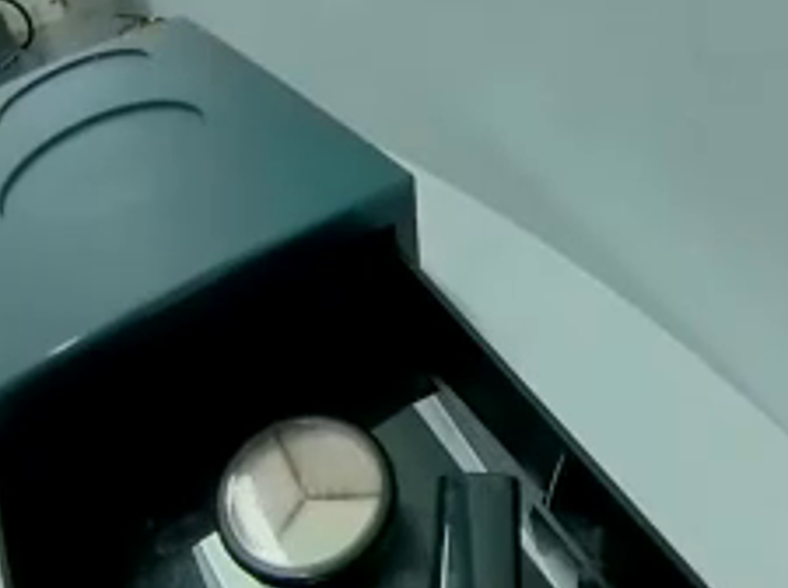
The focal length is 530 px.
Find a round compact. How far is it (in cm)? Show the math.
Location: (302, 495)
Edges: (253, 576), (354, 425)
Apparent span = sqrt((354 - 253)^2 + (576 - 425)^2) = 182 px
Real span ≈ 4.9 cm
Depth = focal length * real span / apparent span = 530 * 4.9 / 182 = 14.3 cm
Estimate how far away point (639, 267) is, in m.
0.201
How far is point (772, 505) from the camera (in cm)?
16.0
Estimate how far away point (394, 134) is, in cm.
32.3
